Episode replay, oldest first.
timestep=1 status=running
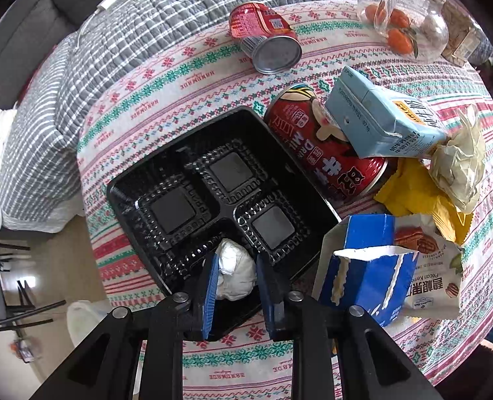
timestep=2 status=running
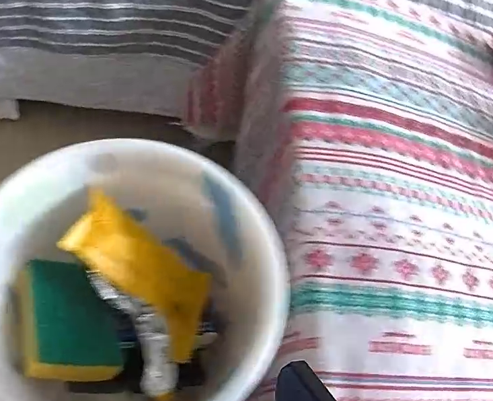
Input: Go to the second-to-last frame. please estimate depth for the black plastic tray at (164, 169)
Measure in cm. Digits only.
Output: 12.6
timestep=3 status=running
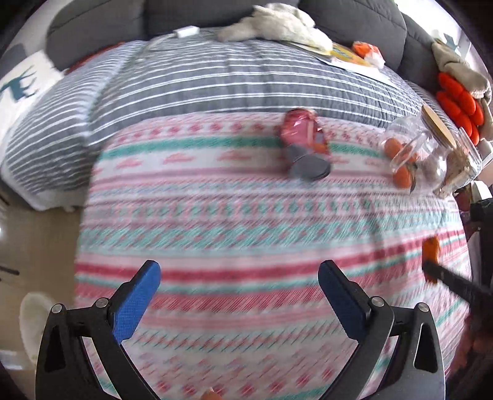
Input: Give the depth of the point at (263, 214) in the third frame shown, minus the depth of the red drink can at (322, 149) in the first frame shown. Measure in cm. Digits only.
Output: 8.0
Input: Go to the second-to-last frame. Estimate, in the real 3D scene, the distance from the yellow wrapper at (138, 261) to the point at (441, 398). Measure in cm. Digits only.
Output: 20.8
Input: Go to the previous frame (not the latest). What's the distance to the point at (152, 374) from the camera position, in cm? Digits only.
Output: 24.1
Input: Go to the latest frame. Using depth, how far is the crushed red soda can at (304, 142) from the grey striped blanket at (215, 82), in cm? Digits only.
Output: 16.9
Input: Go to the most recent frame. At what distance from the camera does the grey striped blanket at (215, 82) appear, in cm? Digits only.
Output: 24.3
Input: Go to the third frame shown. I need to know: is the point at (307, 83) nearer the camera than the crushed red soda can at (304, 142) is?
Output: No
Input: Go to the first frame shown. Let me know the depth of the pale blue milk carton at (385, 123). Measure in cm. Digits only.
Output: 7.8
